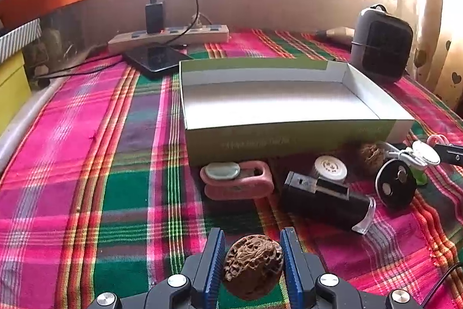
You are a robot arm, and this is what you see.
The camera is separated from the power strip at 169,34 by 40.0 cm.
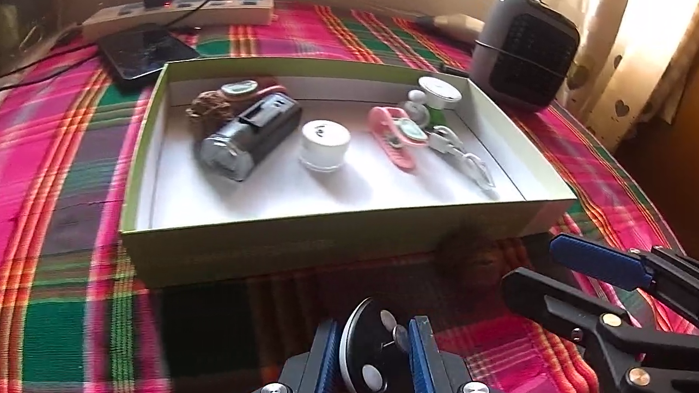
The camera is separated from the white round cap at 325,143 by 17.3 cm.
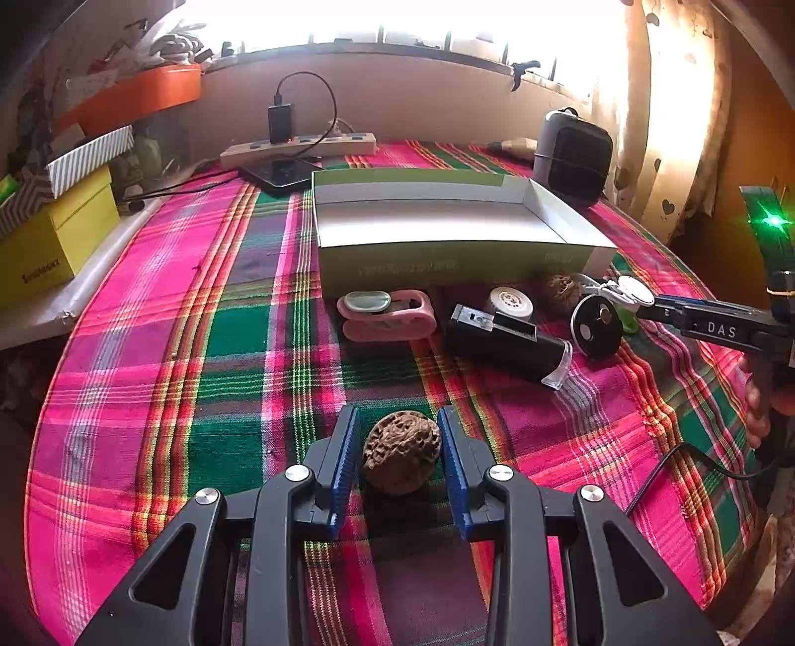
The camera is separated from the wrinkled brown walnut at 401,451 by 9.7 cm.
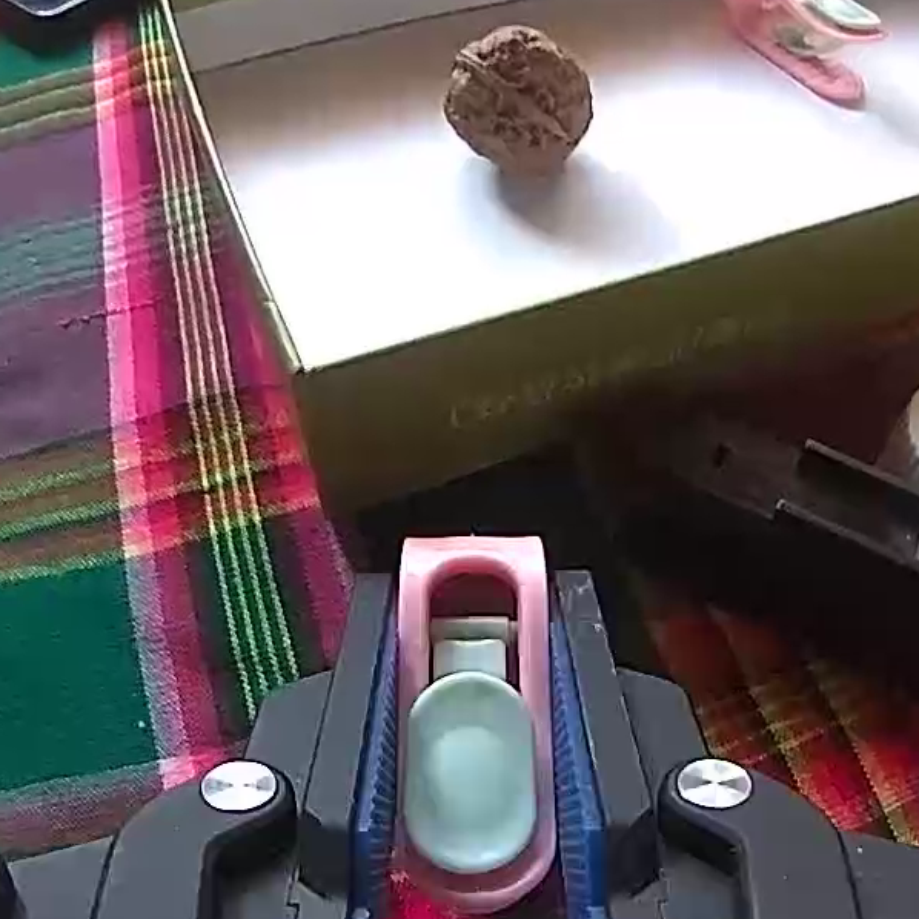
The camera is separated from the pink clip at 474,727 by 10.0 cm.
